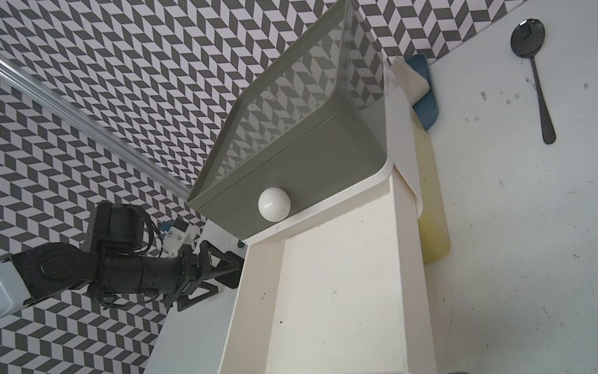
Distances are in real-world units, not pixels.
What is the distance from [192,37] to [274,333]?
21.75 inches

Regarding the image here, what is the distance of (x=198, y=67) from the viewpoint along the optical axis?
2.143ft

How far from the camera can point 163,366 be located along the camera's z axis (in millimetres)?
553

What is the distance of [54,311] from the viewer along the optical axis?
0.607 meters

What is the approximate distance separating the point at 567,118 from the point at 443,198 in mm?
145

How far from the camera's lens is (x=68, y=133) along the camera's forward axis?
0.773 metres

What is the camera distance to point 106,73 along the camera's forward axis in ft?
2.313

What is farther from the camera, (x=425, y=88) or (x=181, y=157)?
(x=181, y=157)

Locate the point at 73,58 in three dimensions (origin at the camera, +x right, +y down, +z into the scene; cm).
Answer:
(-49.2, -25.6, 69.6)

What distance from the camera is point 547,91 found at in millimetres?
339

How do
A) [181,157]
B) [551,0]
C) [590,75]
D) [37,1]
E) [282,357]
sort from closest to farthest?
1. [282,357]
2. [590,75]
3. [551,0]
4. [37,1]
5. [181,157]

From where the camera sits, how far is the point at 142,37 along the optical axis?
63.0 cm

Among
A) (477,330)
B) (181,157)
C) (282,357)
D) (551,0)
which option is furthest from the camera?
(181,157)

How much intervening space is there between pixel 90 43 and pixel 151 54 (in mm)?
129

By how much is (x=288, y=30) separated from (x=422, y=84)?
0.862 ft

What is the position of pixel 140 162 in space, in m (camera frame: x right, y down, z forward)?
(-0.446, -0.060, 0.857)

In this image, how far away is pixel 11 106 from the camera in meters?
0.709

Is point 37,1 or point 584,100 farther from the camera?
point 37,1

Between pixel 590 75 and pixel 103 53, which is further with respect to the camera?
pixel 103 53

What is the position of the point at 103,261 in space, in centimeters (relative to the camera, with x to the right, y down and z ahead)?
(-28.3, 10.4, 42.5)

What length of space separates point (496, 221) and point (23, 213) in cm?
86.8

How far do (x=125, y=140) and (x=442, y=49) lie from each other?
80.7 centimetres

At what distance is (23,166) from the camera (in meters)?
0.678
